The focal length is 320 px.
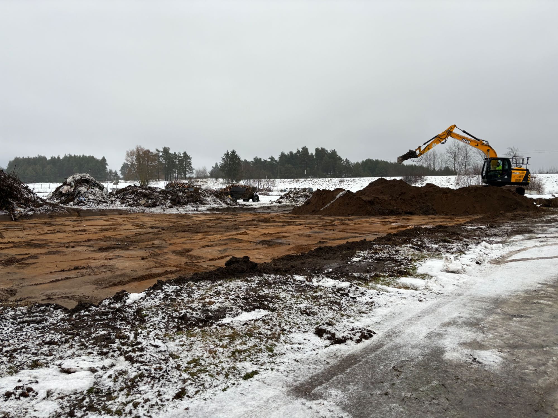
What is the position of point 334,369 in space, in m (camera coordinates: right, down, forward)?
(0.40, 1.16, 2.34)

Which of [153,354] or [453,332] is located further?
[453,332]

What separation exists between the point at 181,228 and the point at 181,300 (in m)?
7.75

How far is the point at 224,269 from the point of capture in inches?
184

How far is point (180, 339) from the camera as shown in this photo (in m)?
2.68

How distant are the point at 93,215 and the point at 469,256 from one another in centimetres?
1742

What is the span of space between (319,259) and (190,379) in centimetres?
367

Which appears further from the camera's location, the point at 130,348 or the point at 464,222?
the point at 464,222

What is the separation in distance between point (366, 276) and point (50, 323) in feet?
12.1

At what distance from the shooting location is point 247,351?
2537mm

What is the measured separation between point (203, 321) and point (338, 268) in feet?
8.29

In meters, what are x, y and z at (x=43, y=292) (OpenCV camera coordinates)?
(-2.85, 1.01, 3.91)

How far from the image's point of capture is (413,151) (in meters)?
19.4

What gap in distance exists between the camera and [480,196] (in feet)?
57.9

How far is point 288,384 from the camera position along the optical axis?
2.14m

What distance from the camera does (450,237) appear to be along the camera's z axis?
8.08m

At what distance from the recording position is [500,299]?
3.76 meters

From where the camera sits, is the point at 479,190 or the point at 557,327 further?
the point at 479,190

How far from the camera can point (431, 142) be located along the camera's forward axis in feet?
66.3

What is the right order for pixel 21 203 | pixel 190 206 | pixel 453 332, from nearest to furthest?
pixel 453 332 → pixel 21 203 → pixel 190 206

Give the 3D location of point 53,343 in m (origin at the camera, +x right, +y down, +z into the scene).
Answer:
(-1.76, 1.05, 2.53)

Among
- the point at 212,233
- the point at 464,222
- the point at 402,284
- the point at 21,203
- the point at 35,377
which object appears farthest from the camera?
the point at 21,203

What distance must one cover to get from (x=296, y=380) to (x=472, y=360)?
1.36m
